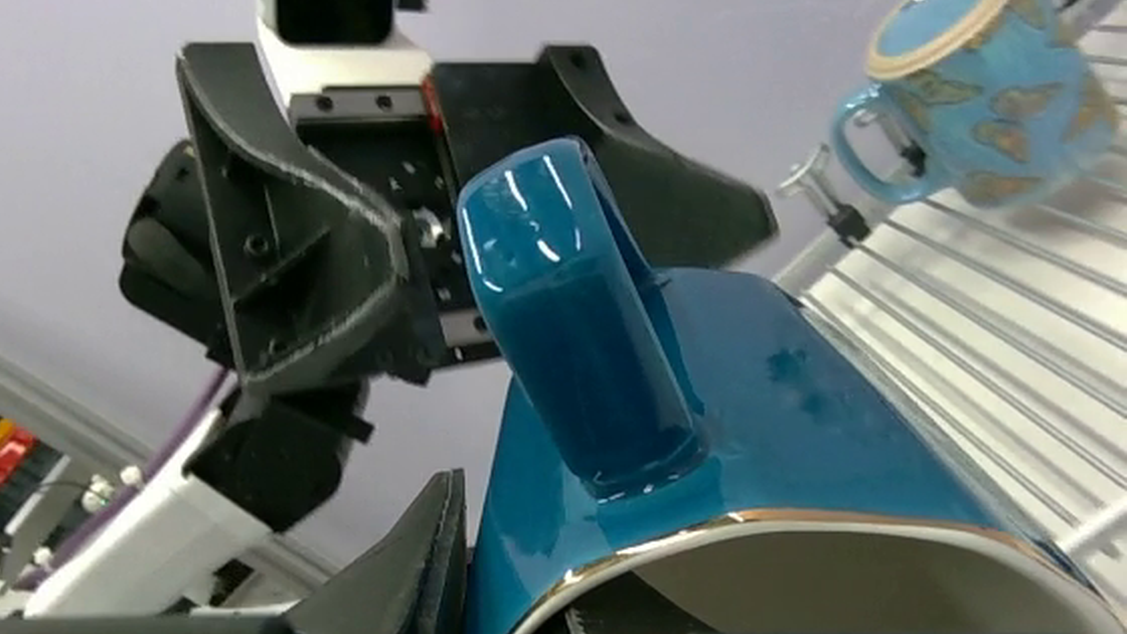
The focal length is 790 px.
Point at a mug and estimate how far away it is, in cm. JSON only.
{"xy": [977, 67], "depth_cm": 39.5}
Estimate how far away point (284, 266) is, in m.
0.20
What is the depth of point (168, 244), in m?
0.30
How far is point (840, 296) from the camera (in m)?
0.60
